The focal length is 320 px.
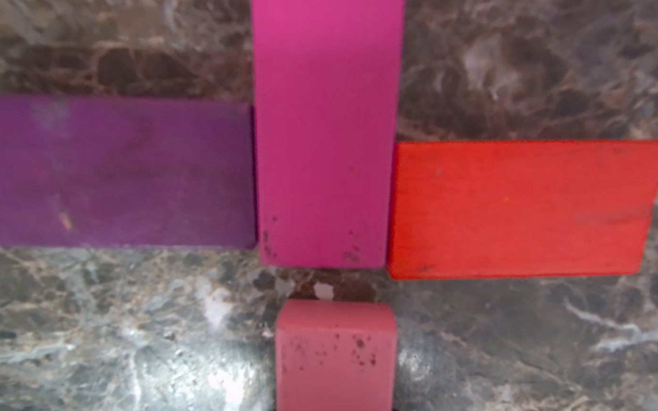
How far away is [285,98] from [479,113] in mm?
48

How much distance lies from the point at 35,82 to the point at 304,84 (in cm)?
6.5

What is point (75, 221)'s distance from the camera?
69 millimetres

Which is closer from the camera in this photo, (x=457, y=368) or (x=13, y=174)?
(x=13, y=174)

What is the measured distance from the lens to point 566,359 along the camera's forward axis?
0.09 meters

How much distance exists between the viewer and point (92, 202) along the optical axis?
0.223ft

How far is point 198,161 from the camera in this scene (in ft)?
0.22

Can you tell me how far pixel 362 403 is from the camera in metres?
0.07

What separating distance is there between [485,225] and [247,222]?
5.3 cm

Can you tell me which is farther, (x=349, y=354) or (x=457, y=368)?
(x=457, y=368)

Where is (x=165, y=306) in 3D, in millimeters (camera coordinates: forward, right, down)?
(87, -46, 27)

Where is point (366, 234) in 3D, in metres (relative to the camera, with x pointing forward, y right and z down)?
(0.070, 0.008, 0.006)

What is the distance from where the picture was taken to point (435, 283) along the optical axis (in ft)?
0.29

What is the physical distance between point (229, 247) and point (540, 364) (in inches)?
3.83

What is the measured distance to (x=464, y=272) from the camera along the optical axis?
7.3 centimetres

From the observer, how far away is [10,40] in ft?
0.25

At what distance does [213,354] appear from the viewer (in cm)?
9.0

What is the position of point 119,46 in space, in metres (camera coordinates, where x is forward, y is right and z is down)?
(0.077, -0.047, -0.033)

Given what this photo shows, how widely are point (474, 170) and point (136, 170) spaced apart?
0.232 feet

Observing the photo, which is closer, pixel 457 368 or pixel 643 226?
pixel 643 226
